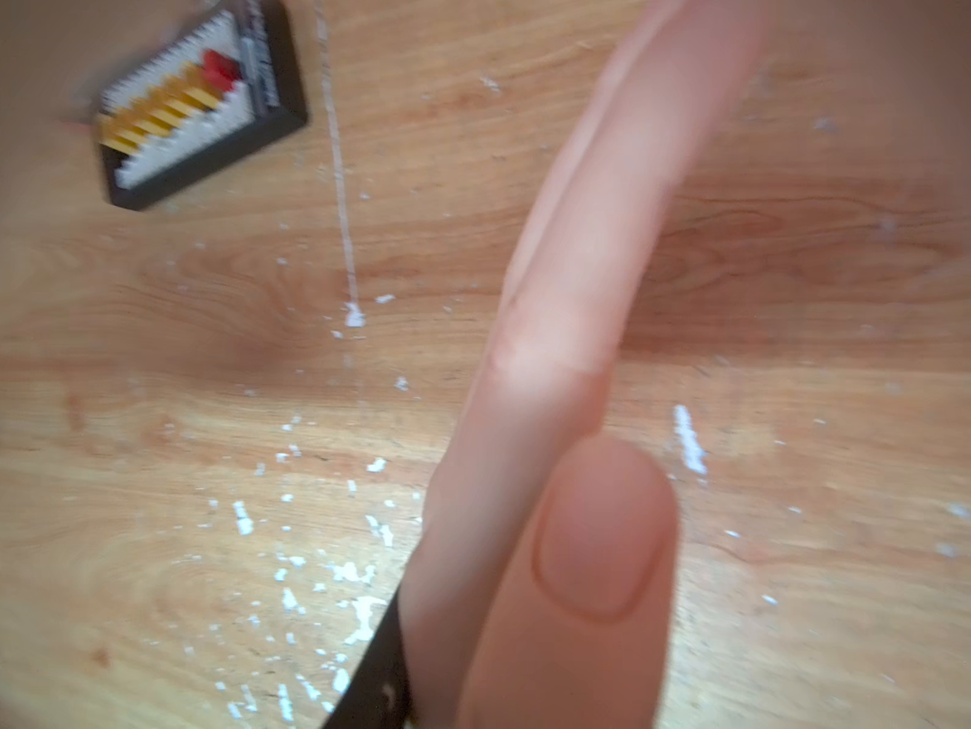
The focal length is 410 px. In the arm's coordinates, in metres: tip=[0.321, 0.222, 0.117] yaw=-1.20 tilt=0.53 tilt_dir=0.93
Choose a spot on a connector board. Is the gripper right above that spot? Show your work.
Connector board: at (210, 99)
Where the gripper would land: (551, 467)
Error right in the image: about -0.189 m
Error up in the image: about 0.181 m
Image right, in the arm's axes = (cos(yaw), sin(yaw)) = (cos(-1.20), sin(-1.20)) = (0.362, -0.932)
Image up, in the arm's axes = (-sin(yaw), cos(yaw)) = (0.932, 0.362)
Move = error right * image right + error up * image up = -0.189 * (0.362, -0.932) + 0.181 * (0.932, 0.362) = (0.100, 0.242) m
New position = tip + move = (0.321, 0.222) + (0.100, 0.242) = (0.421, 0.464) m
Length of the move = sqrt(0.100^2 + 0.242^2) = 0.262 m
Lined up (within 0.02 m)? 0.262 >= 0.02, so no
